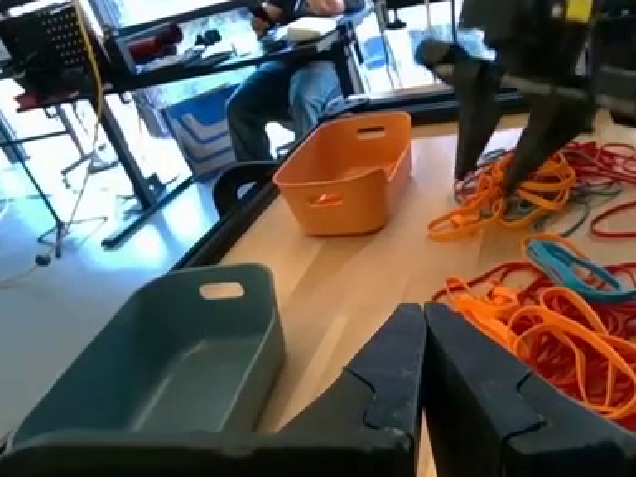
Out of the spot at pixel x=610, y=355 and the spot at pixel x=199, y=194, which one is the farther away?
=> the spot at pixel x=199, y=194
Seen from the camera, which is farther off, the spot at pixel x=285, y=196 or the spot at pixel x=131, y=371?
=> the spot at pixel x=285, y=196
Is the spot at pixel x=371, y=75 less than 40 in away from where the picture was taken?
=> no
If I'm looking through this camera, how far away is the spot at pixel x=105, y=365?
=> approximately 13.3 in
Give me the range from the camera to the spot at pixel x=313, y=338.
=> approximately 14.5 in
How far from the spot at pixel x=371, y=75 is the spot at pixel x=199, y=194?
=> approximately 46.2 in
